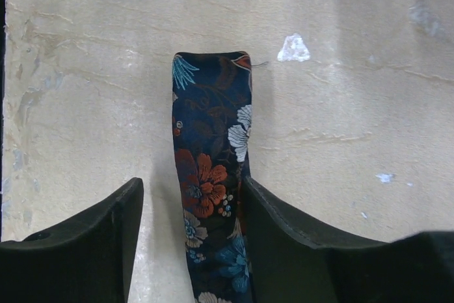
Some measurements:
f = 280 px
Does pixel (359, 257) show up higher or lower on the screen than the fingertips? lower
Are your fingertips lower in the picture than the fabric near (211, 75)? yes
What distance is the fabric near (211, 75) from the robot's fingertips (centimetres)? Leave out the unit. 5.9
